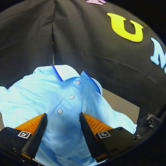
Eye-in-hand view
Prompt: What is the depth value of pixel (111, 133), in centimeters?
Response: About 6.6 centimeters.

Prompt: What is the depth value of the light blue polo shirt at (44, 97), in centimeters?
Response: About 14.6 centimeters.

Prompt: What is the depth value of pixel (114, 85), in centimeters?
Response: About 74.9 centimeters.

